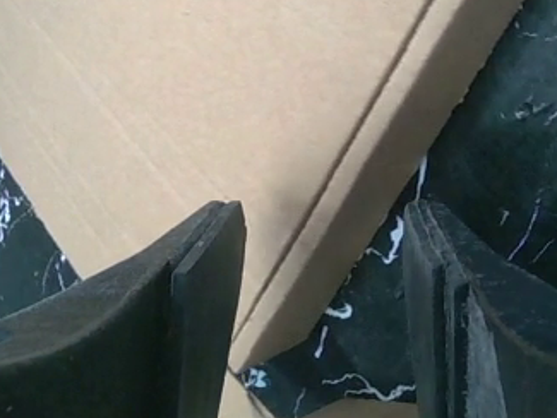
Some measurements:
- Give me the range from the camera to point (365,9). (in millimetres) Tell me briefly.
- The camera is separated from point (365,9) by 138mm.
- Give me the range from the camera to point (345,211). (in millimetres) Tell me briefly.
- The camera is separated from point (345,211) by 159mm.
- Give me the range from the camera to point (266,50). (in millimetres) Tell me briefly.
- The camera is separated from point (266,50) by 159mm.
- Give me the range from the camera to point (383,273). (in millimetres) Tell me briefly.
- The camera is separated from point (383,273) by 188mm.
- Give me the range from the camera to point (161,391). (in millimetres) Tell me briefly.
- The camera is separated from point (161,391) by 98mm.
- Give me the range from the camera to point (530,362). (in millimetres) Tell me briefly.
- The camera is separated from point (530,362) by 62mm.
